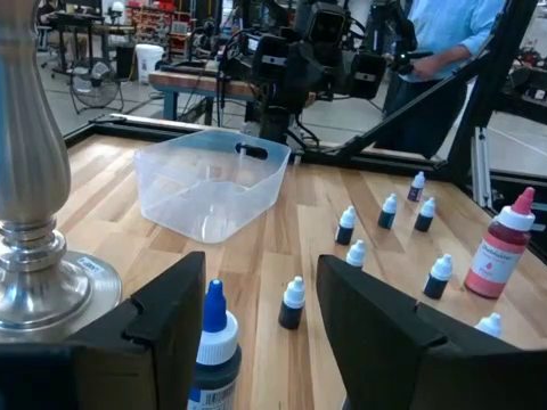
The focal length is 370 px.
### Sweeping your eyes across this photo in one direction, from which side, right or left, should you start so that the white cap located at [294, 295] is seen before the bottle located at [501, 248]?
left

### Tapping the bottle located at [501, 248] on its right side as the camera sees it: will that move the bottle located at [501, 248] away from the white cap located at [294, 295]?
no

